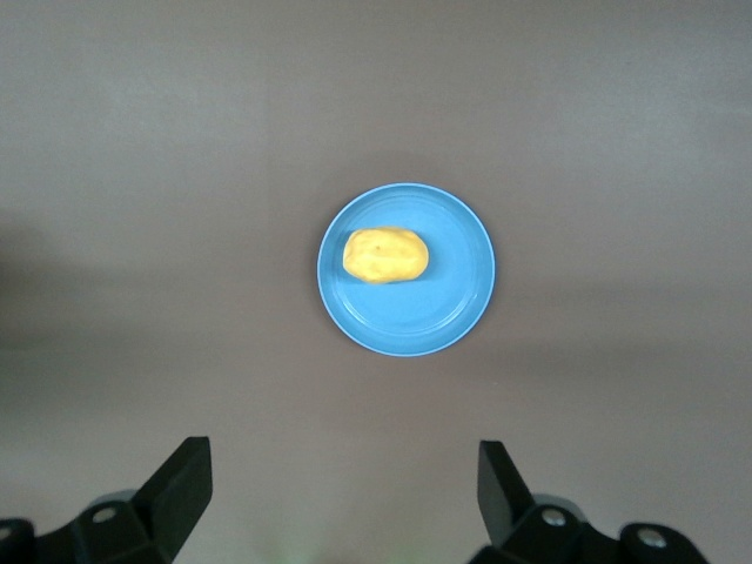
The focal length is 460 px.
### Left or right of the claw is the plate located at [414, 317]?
right

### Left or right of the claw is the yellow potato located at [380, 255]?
right

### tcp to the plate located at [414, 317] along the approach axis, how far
38.0 cm

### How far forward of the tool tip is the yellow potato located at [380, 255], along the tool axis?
31.9 cm

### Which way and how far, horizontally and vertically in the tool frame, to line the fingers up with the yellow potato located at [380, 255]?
1.5 cm to the right; 5.3 cm up

